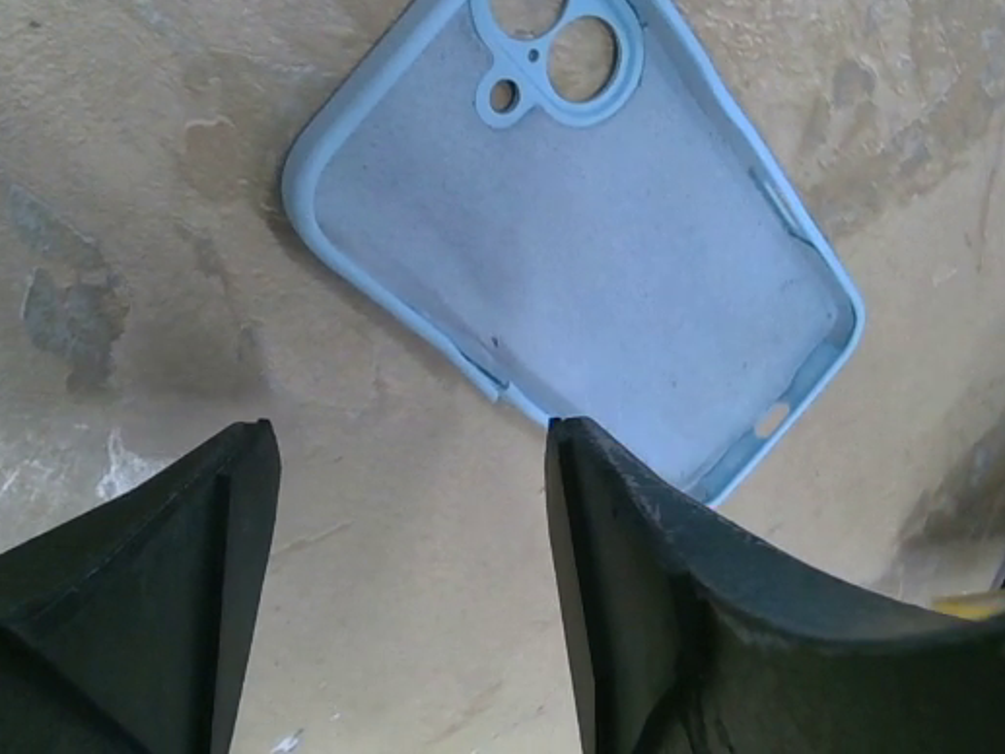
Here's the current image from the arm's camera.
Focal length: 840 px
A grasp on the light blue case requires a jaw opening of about 79 mm.
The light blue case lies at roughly 176 mm from the camera.
